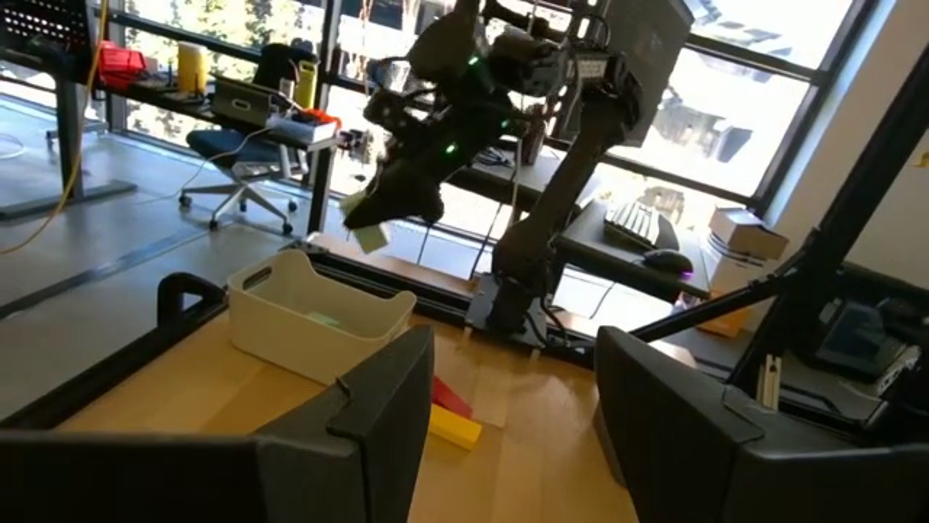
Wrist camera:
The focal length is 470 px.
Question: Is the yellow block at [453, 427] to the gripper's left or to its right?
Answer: Left

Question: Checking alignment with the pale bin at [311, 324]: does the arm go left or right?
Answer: Left

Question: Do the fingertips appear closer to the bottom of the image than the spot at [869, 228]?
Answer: Yes

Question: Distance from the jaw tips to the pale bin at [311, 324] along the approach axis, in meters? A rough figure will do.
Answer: 0.36 m

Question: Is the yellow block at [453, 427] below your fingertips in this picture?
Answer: Yes

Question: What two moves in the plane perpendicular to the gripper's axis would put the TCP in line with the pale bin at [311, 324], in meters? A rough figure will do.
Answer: Left by 0.18 m and down by 0.18 m

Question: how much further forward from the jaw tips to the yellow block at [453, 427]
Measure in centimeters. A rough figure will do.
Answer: 33 cm

